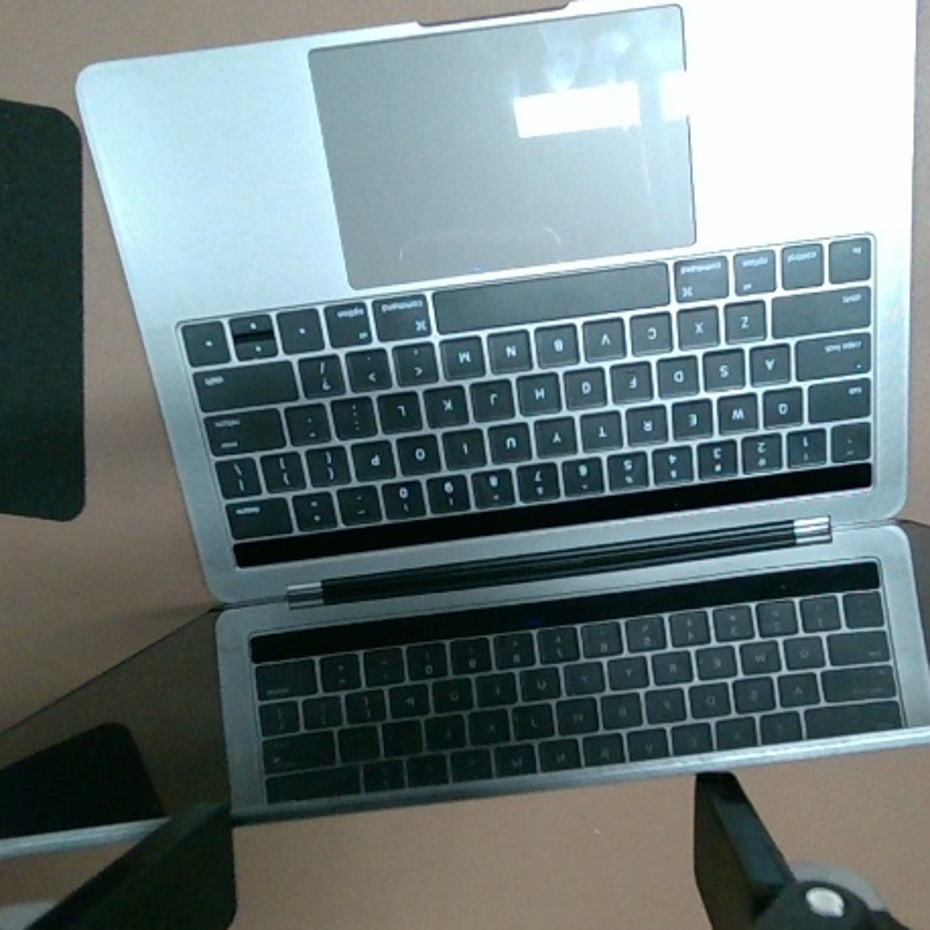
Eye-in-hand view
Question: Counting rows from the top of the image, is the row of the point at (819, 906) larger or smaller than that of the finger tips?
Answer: larger

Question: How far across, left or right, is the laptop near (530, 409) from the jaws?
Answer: 1.6 centimeters right

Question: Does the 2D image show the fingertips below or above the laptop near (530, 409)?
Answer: below

